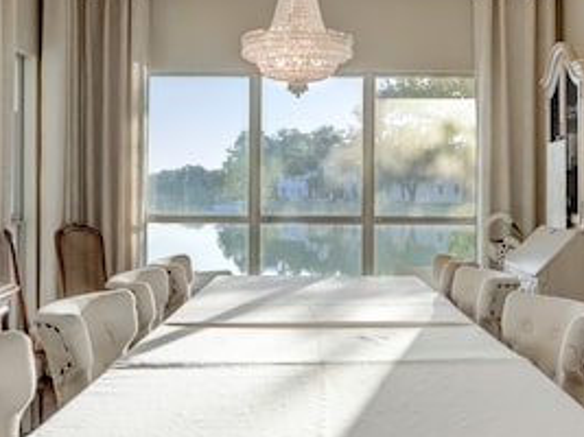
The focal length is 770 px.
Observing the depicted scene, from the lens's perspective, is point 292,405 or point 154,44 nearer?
point 292,405

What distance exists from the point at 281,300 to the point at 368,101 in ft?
10.6

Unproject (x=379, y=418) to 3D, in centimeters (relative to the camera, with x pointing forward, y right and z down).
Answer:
(147, 17, 38)

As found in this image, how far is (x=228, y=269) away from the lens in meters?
6.05

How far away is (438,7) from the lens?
19.3 feet

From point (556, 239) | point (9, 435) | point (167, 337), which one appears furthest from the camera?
point (556, 239)

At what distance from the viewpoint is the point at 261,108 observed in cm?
610

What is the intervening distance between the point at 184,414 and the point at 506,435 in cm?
61

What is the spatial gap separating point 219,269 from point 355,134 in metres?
1.50

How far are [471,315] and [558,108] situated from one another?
2367 millimetres

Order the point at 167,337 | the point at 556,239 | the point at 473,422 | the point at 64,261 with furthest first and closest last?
the point at 64,261 > the point at 556,239 > the point at 167,337 > the point at 473,422

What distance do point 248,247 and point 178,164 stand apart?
0.86m

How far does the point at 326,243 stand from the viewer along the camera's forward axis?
609cm

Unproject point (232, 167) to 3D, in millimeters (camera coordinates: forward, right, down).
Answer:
(6114, -456, -411)

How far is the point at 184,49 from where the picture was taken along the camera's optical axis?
6026mm

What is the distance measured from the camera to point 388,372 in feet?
6.02

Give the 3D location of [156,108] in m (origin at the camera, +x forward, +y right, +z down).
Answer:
(6.12, -1.06, -0.88)

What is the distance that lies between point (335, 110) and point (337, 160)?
40 cm

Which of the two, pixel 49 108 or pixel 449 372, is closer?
pixel 449 372

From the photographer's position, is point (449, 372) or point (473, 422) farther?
point (449, 372)

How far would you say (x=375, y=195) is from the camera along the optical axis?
6062mm

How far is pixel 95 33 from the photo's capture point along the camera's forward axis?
5886 millimetres

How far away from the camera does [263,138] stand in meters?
6.10
